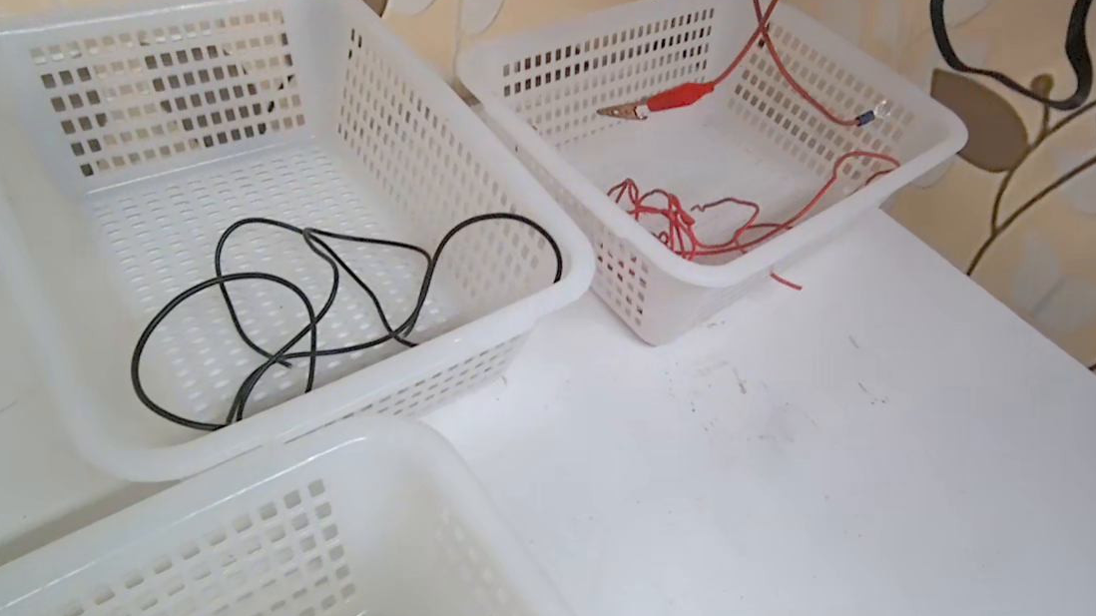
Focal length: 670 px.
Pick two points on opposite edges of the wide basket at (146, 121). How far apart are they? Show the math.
True span ≈ 26.5 cm
Edges: (0, 271), (495, 139)
Span in pixels = √((495 − 0)² + (271 − 139)²) = 512 px
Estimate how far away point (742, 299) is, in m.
0.534
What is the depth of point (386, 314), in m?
0.458
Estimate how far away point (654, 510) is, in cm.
41.1
